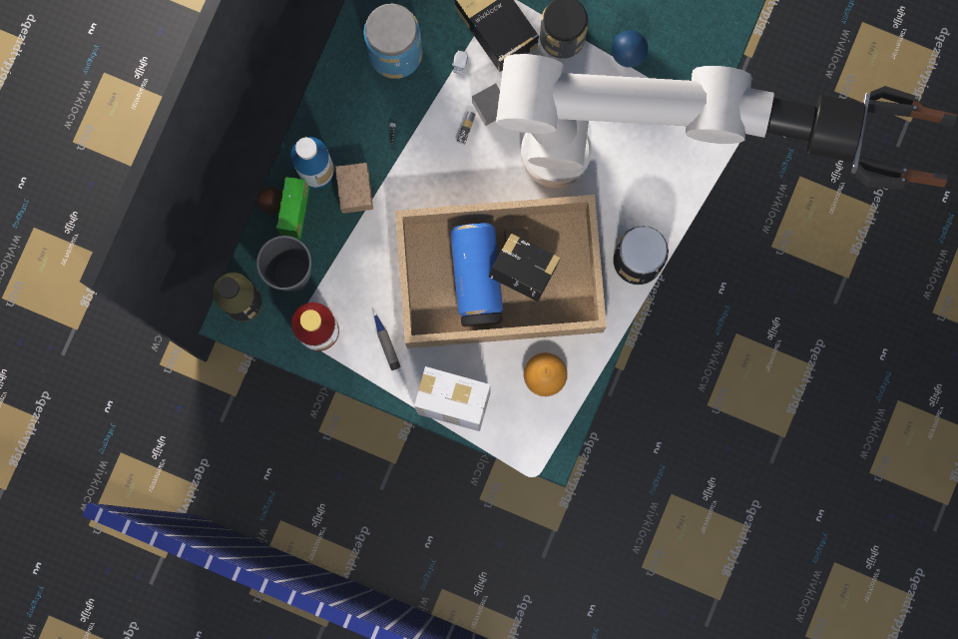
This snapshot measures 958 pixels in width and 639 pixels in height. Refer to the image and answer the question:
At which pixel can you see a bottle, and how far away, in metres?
(312,162), 2.743 metres

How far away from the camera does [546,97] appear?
2498 mm

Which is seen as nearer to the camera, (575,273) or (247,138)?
(575,273)

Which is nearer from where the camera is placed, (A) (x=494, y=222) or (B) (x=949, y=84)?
(A) (x=494, y=222)

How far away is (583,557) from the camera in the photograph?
361.4 cm

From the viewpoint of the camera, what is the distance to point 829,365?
3.66 m

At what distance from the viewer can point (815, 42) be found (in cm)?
373.5

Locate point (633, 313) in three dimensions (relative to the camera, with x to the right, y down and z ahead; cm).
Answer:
(23.5, -1.0, 285.9)

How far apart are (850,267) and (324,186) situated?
125.8cm

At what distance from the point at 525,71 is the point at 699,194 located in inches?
19.40

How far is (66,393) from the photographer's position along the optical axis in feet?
12.00

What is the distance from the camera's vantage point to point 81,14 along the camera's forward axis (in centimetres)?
374.8

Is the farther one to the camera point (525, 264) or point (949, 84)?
point (949, 84)

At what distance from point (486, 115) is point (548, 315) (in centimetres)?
31.8

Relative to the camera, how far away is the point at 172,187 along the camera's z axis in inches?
110.92

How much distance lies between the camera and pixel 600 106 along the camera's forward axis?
99.19 inches

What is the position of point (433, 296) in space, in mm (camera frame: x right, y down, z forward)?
(-69, -36, 2860)

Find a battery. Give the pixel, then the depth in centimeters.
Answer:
(466, 128), 288.0 centimeters

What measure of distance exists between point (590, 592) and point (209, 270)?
966 millimetres
